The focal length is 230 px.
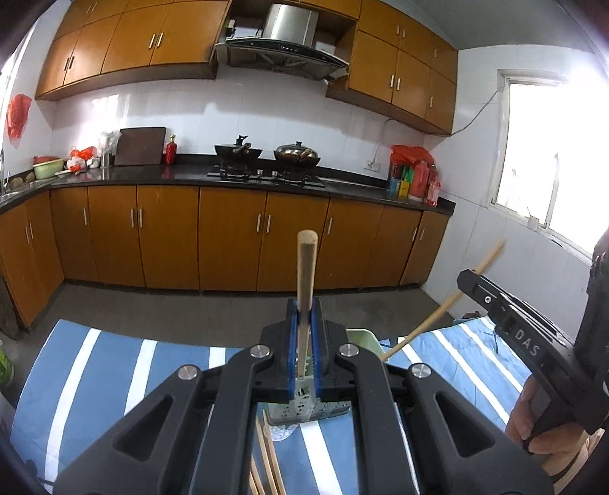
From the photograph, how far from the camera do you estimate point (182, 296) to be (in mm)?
1381

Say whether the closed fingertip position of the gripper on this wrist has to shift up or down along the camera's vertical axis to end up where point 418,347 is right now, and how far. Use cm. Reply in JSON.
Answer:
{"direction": "down", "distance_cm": 19.2}

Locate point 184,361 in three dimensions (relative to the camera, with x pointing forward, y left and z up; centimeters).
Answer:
(32.2, 20.0, -18.9)

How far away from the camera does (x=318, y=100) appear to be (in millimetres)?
1594

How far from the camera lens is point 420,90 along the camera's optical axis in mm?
1392

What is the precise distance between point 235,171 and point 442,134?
6.050 ft

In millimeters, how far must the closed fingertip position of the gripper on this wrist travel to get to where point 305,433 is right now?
257

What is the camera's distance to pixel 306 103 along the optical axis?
1584 millimetres

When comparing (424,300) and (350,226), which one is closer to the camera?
(350,226)

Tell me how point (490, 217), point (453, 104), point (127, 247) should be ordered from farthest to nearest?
point (453, 104), point (490, 217), point (127, 247)

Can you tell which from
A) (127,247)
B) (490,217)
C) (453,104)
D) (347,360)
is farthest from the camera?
(453,104)

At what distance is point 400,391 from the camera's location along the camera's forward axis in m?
0.06

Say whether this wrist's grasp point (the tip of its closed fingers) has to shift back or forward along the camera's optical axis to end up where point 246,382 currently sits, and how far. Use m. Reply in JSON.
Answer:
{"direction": "back", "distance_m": 0.072}

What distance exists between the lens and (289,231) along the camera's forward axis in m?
1.38

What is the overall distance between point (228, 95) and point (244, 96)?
0.402ft

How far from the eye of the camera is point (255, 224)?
4.279 ft

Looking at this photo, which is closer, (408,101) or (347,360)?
(347,360)

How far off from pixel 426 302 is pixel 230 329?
5.327ft

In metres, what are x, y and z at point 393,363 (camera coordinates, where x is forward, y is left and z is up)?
(0.405, -0.179, -0.230)

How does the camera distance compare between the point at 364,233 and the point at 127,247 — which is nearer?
the point at 127,247

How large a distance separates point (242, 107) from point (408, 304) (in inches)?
79.98

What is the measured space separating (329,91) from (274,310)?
1.67 m

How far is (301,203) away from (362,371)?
1303mm

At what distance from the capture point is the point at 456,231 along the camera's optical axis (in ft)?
5.52

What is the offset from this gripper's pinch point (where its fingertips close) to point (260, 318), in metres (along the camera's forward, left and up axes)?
(1.248, 0.267, -0.392)

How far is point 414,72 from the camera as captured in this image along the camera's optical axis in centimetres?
131.0

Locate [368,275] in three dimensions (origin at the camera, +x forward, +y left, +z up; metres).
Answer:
(1.729, -0.491, -0.207)
